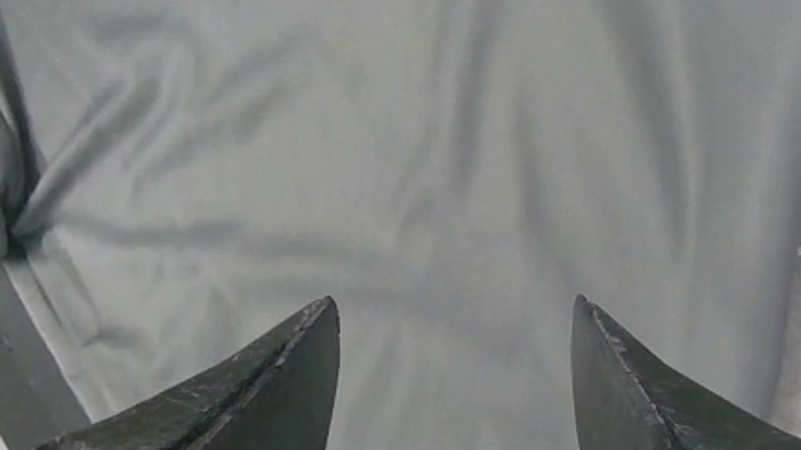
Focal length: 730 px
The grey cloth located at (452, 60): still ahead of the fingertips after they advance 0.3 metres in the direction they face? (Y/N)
N
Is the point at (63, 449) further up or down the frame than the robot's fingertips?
down
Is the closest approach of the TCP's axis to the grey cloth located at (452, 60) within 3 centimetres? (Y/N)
N
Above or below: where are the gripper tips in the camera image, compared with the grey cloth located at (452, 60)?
below
